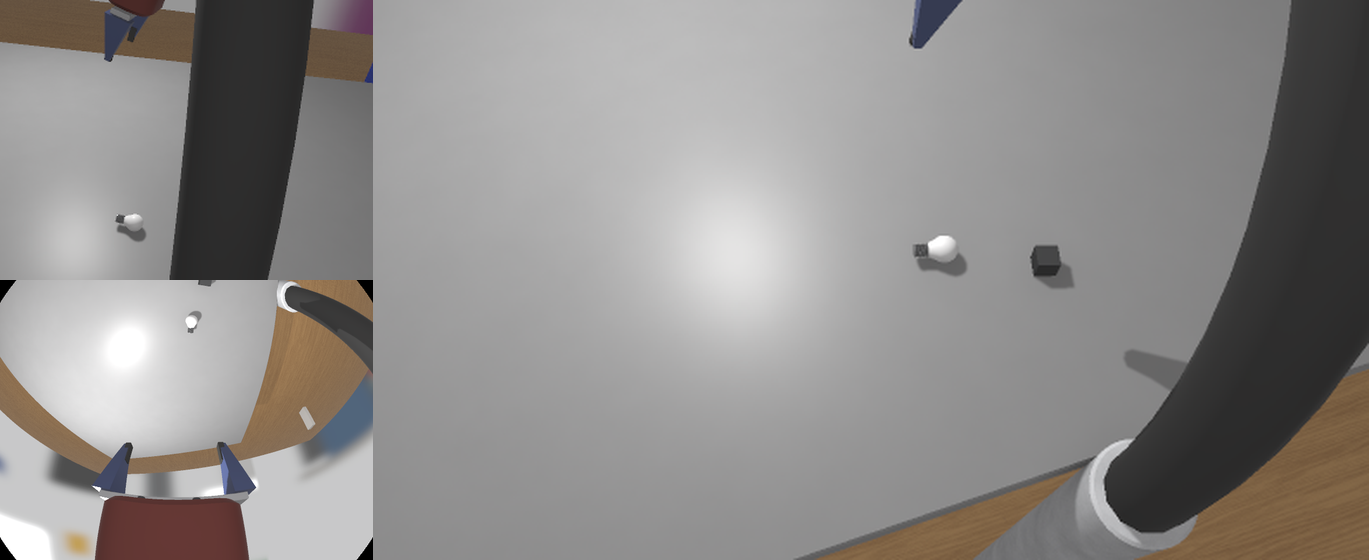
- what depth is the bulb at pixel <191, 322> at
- 0.245 m
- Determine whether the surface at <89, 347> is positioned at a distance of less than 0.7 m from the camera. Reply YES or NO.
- YES
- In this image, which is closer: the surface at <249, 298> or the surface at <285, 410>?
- The surface at <249, 298>
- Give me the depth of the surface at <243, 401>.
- 0.521 m
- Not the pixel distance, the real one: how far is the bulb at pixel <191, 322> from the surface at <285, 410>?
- 2.510 m
